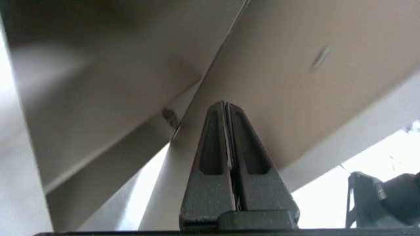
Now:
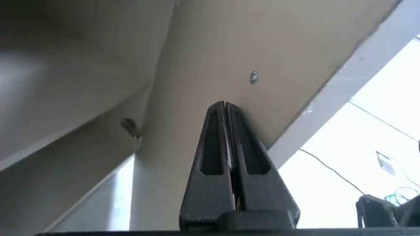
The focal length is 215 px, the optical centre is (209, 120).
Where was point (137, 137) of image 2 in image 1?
[176, 127]
